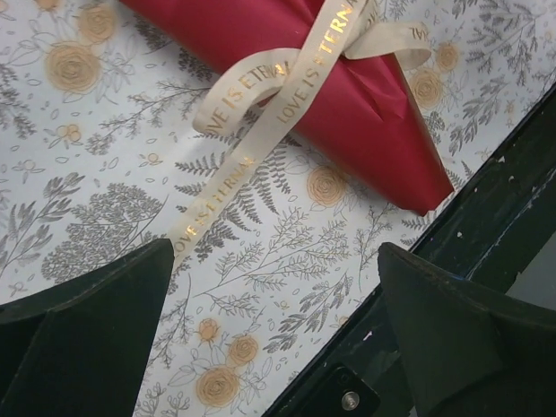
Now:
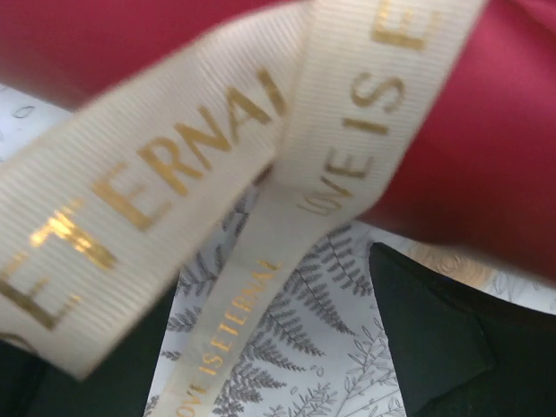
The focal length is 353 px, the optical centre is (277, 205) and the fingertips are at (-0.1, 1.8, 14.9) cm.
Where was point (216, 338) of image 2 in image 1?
[208, 202]
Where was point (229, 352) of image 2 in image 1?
[213, 212]
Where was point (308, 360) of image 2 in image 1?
[253, 225]
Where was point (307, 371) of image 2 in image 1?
[251, 232]
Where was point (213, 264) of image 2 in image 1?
[218, 161]
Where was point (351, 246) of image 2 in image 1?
[284, 166]
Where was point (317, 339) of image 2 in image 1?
[260, 213]
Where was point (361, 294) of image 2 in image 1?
[285, 192]
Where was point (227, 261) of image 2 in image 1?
[225, 160]
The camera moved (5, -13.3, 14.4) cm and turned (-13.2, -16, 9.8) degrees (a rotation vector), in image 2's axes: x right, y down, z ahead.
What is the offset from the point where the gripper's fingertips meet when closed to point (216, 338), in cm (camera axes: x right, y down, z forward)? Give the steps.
In image 1: (208, 202)
Lens distortion: small
Corrected for the turn = (208, 202) rotated by (13.2, 16, -9.8) degrees = (300, 123)
Disparity in y = 123 - 338 = -215 px
Pixels from centre = 123 - 205 = -82 px
Depth = (focal length × move down - pixels from centre × move ahead) / disparity = (353 × (-13.3) - (-82) × 14.4) / (-215) = (-4694.9 - (-1180.8)) / (-215) = -3514.1 / (-215) = 16.3 cm
Right of the camera = (x - centre x) × depth / focal length = (216 - 277) × 16.3 / 353 = -2.8 cm
Down from the camera = (y - centre y) × depth / focal length = (338 - 205) × 16.3 / 353 = 6.1 cm
Offset = (right, down, depth) - fingertips = (-2.8, 6.1, 16.3) - (-0.1, 1.8, 14.9) = (-2.7, 4.3, 1.4) cm
Between the fingers? no
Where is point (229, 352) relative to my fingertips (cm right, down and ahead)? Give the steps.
In image 1: (213, 212)
Lens distortion: small
Corrected for the turn = (213, 212) rotated by (13.2, 16, -9.8) degrees = (307, 132)
Disparity in y = 132 - 352 = -220 px
Pixels from centre = 132 - 205 = -73 px
Depth = (focal length × move down - pixels from centre × move ahead) / disparity = (353 × (-13.3) - (-73) × 14.4) / (-220) = (-4694.9 - (-1051.2)) / (-220) = -3643.7 / (-220) = 16.6 cm
Right of the camera = (x - centre x) × depth / focal length = (229 - 277) × 16.6 / 353 = -2.3 cm
Down from the camera = (y - centre y) × depth / focal length = (352 - 205) × 16.6 / 353 = 6.9 cm
Offset = (right, down, depth) - fingertips = (-2.3, 6.9, 16.6) - (-0.1, 1.8, 14.9) = (-2.2, 5.1, 1.7) cm
Between the fingers? no
